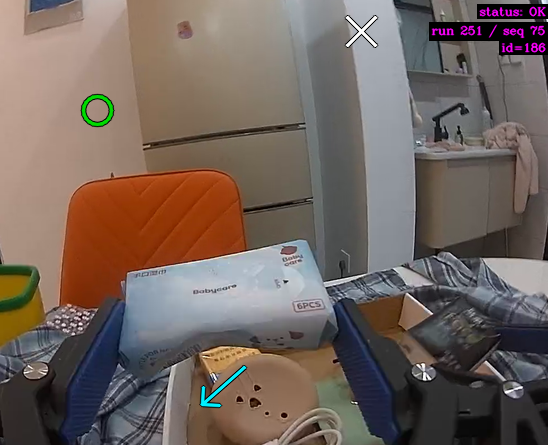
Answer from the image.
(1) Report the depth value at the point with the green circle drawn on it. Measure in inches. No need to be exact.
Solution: 53 inches.
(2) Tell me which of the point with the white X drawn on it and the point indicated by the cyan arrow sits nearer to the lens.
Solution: The point indicated by the cyan arrow.
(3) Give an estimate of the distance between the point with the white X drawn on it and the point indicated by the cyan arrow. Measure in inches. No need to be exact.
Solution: 52 inches.
